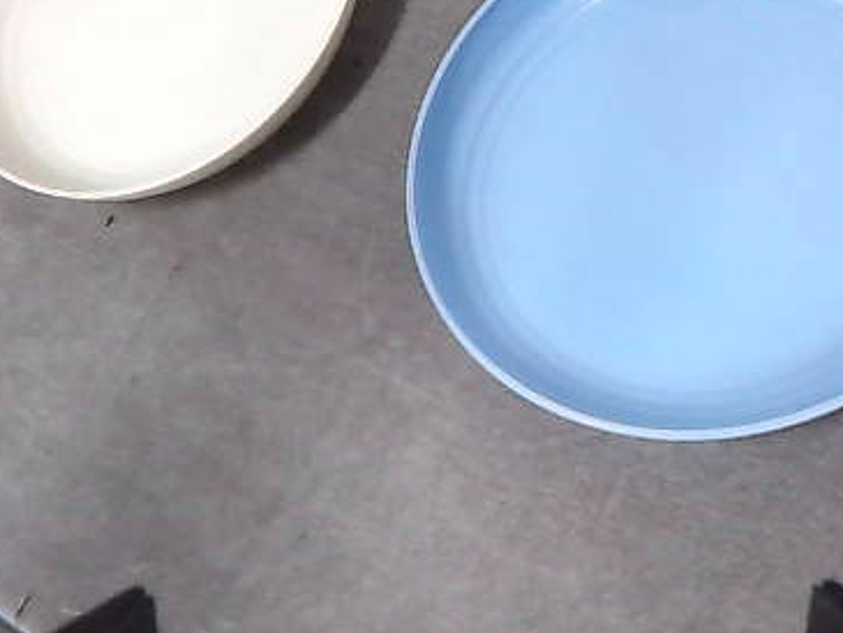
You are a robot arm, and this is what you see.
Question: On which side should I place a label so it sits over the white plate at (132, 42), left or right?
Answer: left

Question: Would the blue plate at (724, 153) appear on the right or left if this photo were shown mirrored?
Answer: left

